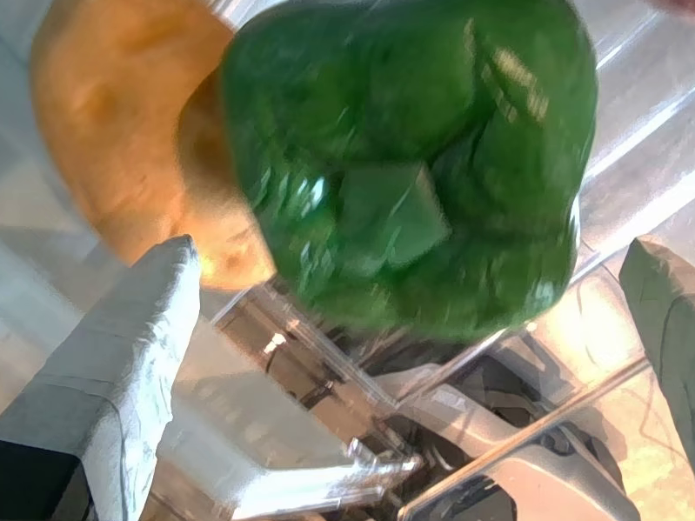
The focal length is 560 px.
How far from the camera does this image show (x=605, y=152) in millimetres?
976

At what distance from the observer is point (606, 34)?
899 millimetres

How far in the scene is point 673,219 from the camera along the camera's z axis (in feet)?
3.267

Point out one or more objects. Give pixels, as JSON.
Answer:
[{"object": "oval tan-brown potato", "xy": [113, 127]}, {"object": "glossy dark-green bell pepper", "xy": [408, 145]}]

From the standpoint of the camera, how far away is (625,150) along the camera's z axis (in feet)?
3.173
